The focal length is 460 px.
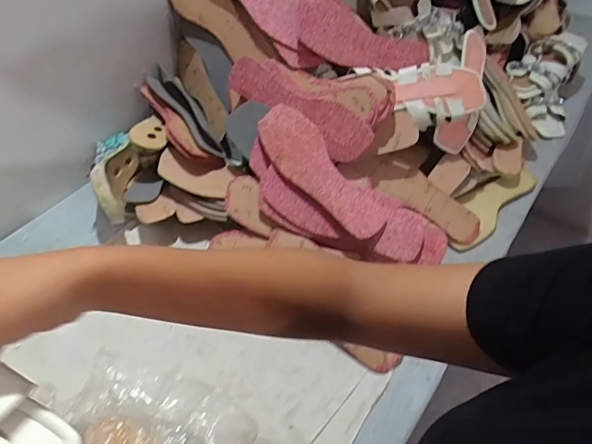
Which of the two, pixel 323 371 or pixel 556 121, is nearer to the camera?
pixel 323 371

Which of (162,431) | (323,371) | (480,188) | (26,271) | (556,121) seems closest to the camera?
(26,271)

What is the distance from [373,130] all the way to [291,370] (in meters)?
0.37

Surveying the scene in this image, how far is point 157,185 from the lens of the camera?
2.465 feet

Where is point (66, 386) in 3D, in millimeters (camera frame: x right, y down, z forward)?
(-314, 224, 622)

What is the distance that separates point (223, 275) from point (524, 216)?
0.70 meters

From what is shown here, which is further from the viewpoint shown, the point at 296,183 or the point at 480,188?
the point at 480,188

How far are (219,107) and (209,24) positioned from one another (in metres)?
0.14

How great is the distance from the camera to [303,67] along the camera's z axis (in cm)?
74.4

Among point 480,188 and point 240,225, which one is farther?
point 480,188

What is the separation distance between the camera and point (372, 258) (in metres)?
0.66

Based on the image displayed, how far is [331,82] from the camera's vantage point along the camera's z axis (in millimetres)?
721

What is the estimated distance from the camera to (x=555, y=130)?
98.7 centimetres

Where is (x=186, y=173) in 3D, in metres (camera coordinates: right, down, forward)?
(-0.179, -0.079, 0.744)

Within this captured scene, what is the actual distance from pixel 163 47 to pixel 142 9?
74 mm

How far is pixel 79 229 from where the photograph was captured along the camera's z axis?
75.5cm

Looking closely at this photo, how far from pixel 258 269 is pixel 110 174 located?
521mm

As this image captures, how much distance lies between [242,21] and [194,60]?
0.441 ft

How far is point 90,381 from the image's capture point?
53.2cm

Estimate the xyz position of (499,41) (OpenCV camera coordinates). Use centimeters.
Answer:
(48.5, -42.8, 108.4)

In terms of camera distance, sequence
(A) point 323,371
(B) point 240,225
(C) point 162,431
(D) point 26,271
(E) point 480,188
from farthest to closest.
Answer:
1. (E) point 480,188
2. (B) point 240,225
3. (A) point 323,371
4. (C) point 162,431
5. (D) point 26,271

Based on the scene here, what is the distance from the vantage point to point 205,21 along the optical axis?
2.561ft

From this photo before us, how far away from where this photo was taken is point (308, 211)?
0.66 m
